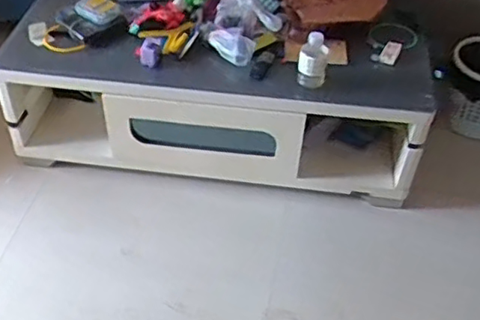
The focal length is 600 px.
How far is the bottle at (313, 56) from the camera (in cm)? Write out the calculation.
Opposite edges: (317, 31), (308, 88)
Real size ≈ 15.8 cm
Apparent size = √((317 − 308)² + (88 − 31)²) = 58 px
Distance = focal length × real size / apparent size = 600 × 15.8 / 58 = 163.4 cm
